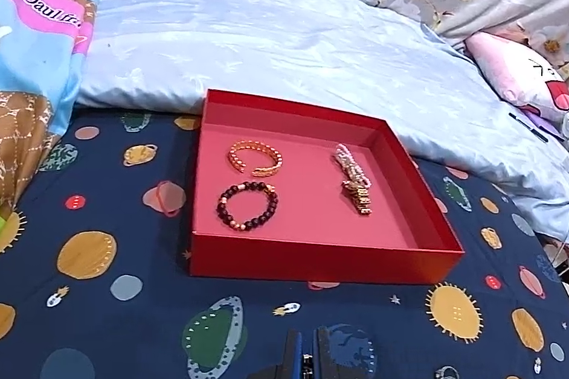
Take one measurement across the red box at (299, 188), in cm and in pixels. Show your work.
True span ≈ 25.0 cm
Edge pixels: (196, 182), (434, 197)
Span in pixels = √((434 − 196)² + (197 − 182)²) = 238 px
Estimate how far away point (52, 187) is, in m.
0.303
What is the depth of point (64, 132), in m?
0.362
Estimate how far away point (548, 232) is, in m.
0.647
